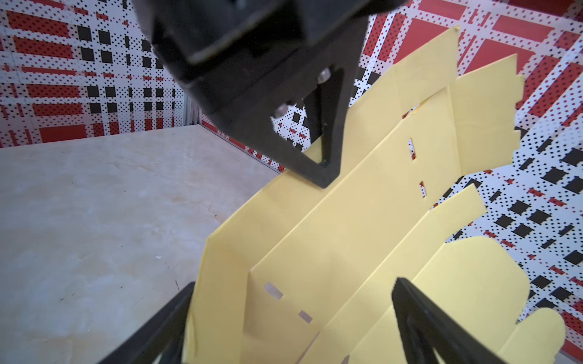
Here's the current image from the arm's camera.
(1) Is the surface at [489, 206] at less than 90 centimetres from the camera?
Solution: yes
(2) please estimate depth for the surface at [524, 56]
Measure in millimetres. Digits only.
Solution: 311
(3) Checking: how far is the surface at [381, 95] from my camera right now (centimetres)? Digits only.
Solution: 12.8
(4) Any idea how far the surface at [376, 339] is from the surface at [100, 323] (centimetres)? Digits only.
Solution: 26.3
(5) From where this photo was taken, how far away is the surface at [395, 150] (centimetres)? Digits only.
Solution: 15.2
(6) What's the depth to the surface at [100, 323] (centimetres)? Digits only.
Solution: 19.7
